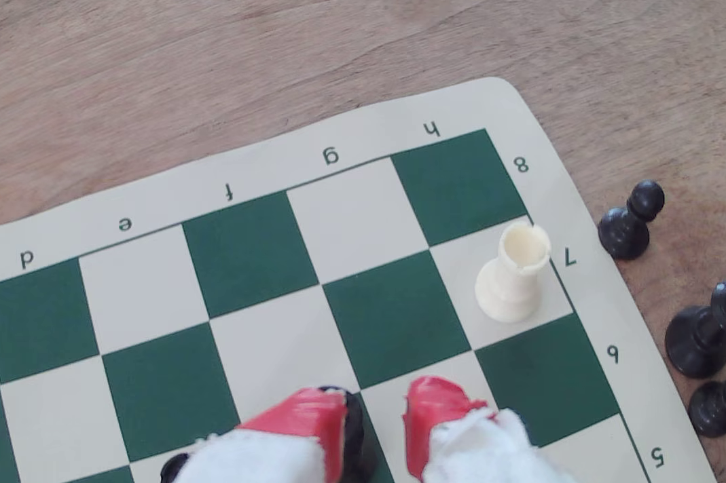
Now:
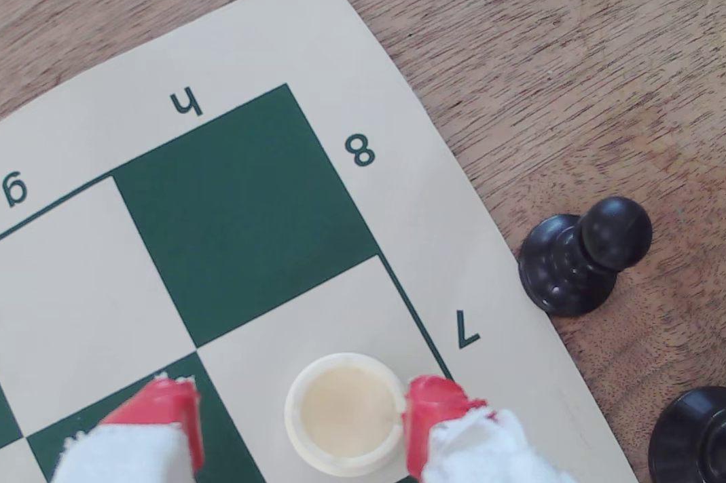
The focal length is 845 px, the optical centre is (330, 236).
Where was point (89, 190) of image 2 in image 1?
[376, 162]
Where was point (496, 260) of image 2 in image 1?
[588, 228]
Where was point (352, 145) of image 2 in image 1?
[517, 162]
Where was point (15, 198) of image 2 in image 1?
[331, 160]
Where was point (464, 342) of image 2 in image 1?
[568, 264]
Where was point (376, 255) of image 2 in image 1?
[526, 215]
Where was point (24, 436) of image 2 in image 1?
[320, 284]
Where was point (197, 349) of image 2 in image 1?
[429, 247]
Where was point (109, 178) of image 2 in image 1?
[388, 158]
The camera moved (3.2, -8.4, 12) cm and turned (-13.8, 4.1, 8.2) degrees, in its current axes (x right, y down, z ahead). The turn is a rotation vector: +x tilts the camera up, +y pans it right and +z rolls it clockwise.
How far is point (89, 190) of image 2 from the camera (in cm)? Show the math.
Same point in image 1: (376, 162)
Lens distortion: too large to triangulate
Estimated depth ~ 15.1 cm
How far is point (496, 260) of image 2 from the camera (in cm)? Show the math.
Same point in image 1: (588, 228)
Lens distortion: too large to triangulate
Estimated depth ~ 14.9 cm
